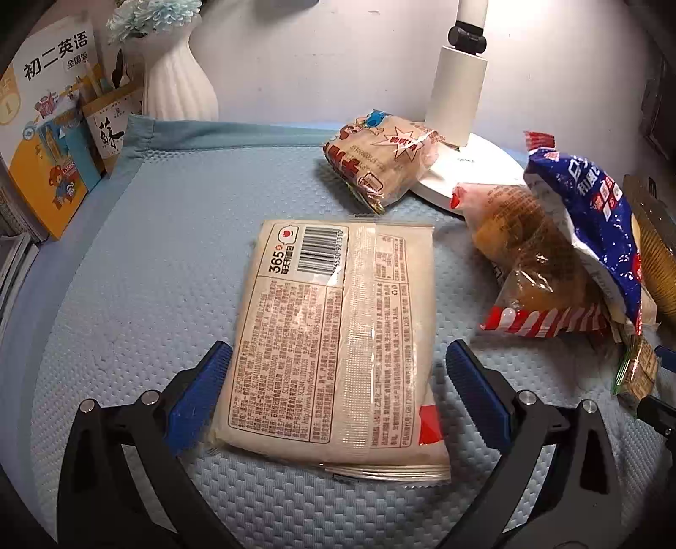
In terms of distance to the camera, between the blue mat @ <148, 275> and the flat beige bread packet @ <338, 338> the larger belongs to the blue mat.
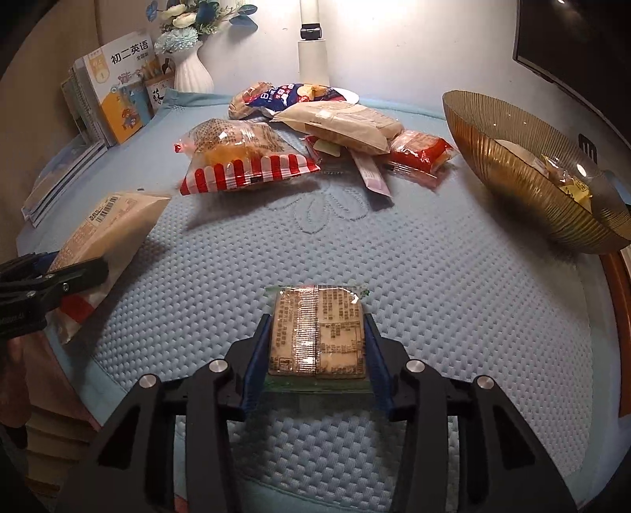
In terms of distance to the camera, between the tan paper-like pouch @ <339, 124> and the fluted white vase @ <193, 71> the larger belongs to the fluted white vase.
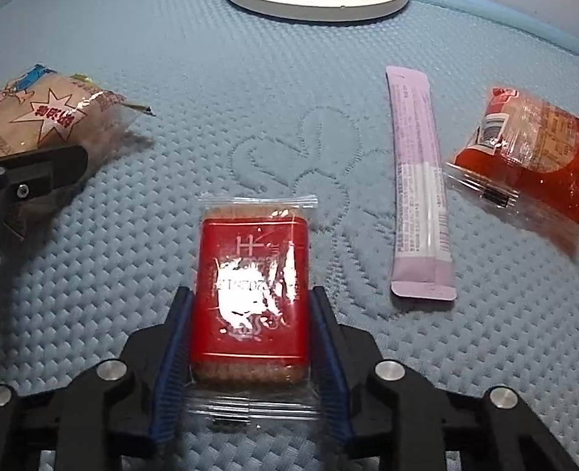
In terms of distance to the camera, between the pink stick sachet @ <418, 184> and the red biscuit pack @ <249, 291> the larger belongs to the pink stick sachet.
